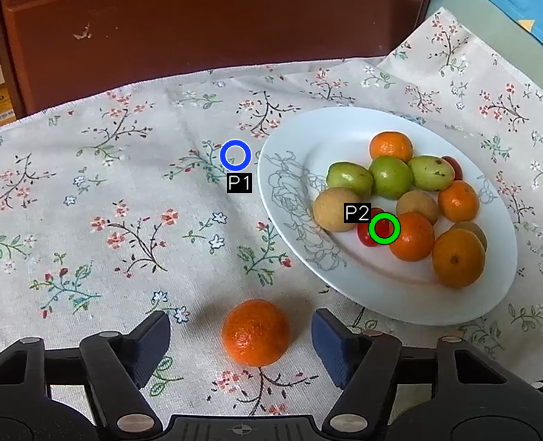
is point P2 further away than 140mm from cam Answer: Yes
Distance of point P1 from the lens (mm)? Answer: ~260mm
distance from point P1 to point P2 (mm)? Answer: ~117mm
